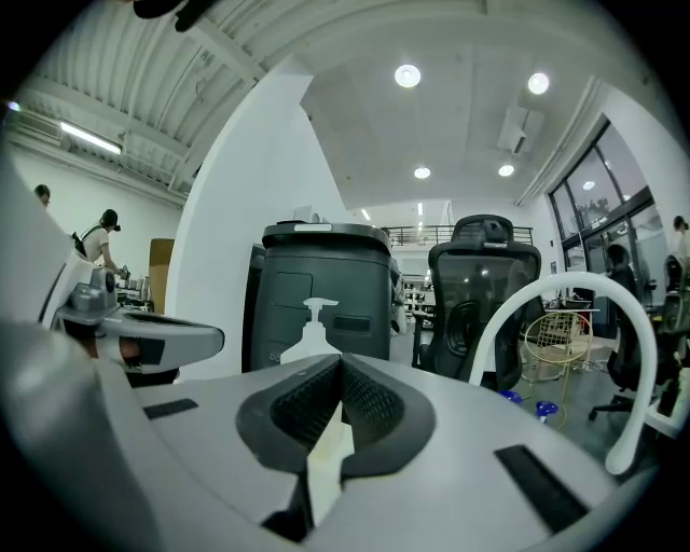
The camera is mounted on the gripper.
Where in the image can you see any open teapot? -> This photo doesn't show any open teapot.
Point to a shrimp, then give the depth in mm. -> This photo doesn't show any shrimp.
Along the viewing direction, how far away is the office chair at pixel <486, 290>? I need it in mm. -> Along the camera's viewing axis, the office chair at pixel <486, 290> is 566 millimetres out.
